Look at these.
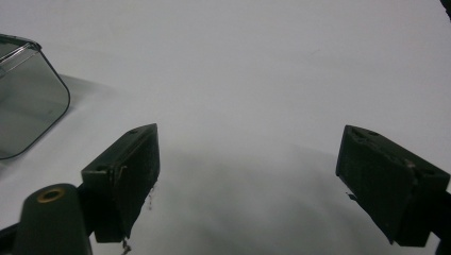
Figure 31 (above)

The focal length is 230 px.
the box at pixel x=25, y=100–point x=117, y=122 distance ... 5.2 cm
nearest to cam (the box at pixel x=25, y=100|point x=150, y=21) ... the box at pixel x=25, y=100
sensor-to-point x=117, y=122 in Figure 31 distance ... 15.9 cm
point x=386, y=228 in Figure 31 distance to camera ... 7.1 cm
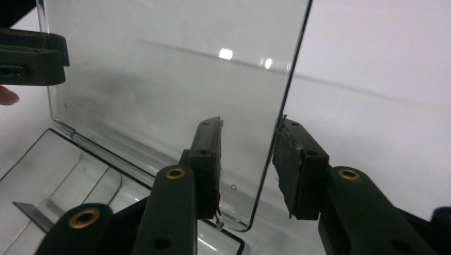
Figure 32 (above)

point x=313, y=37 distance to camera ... 23.5 cm
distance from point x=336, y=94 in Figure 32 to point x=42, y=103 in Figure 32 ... 32.8 cm
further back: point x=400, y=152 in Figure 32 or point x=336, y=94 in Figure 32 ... point x=336, y=94 in Figure 32
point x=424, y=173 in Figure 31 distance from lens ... 6.0 cm
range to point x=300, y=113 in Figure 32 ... 19.4 cm
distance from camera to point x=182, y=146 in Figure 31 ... 14.4 cm
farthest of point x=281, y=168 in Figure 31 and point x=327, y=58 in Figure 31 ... point x=327, y=58 in Figure 31
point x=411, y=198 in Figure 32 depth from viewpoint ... 14.6 cm
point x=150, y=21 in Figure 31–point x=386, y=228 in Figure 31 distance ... 26.9 cm
